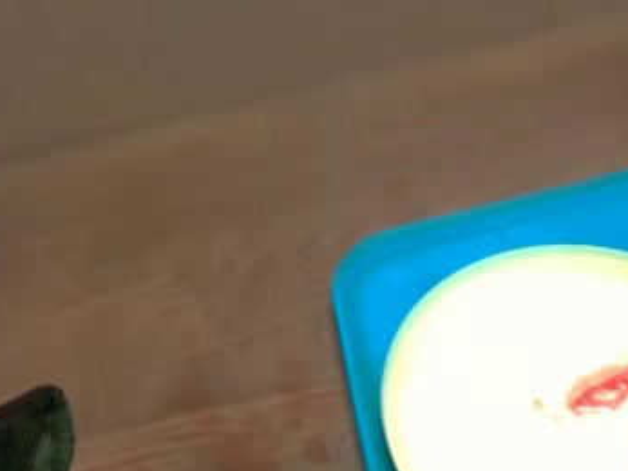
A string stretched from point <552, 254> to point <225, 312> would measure 8.1 inches.
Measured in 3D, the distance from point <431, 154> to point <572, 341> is 8.3 inches.
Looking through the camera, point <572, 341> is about 12.0 inches away.
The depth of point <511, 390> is 11.6 inches.
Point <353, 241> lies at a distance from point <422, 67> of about 10.4 inches.
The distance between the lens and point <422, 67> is 23.3 inches.
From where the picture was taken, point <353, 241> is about 16.3 inches away.
